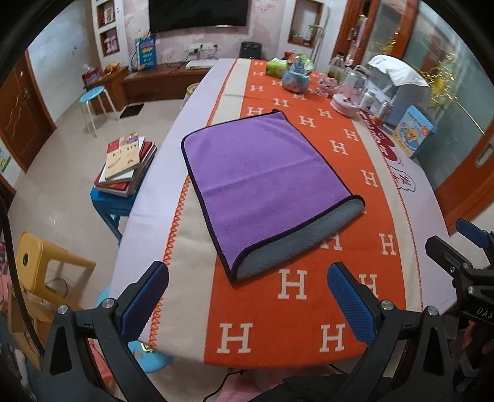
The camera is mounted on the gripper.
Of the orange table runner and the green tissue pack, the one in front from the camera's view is the orange table runner.
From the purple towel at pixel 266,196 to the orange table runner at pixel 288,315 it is 20.3 cm.
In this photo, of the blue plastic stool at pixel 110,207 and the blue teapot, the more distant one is the blue plastic stool.
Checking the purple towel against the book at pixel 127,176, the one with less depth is the purple towel.
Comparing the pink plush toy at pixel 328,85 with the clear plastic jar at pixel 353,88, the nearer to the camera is the clear plastic jar.
